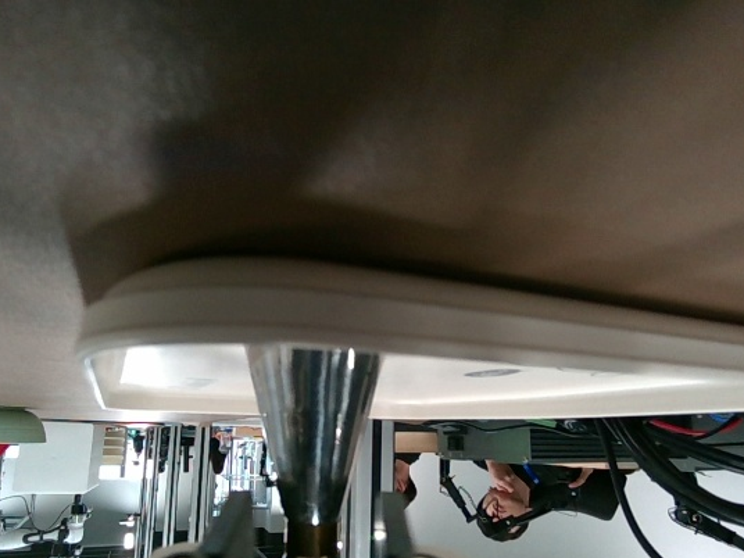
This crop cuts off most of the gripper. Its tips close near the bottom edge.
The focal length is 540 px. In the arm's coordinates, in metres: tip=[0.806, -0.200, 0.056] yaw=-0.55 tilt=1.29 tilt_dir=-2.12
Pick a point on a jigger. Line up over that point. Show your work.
Jigger: pixel (313, 392)
Going straight down, the gripper lands at: (315, 367)
Offset right in the picture ≈ 0.004 m
Offset up in the picture ≈ 0.063 m (measured in the arm's xy plane; from this camera angle, the point appears below the landing spot)
Picture right, in the arm's axes = (cos(yaw), sin(yaw)) = (cos(-0.55), sin(-0.55)) = (0.853, -0.523)
Picture up, in the arm's axes = (-sin(yaw), cos(yaw)) = (0.523, 0.853)
Move = offset right * picture right + offset up * picture up = 0.004 * (0.853, -0.523) + 0.063 * (0.523, 0.853) = (0.036, 0.052) m
Target = tip + move = (0.806, -0.200) + (0.036, 0.052) = (0.842, -0.148) m
Distance to move = sqrt(0.036^2 + 0.052^2) = 0.063 m
Lined up before moving (within 0.02 m)? 0.063 >= 0.02, so no
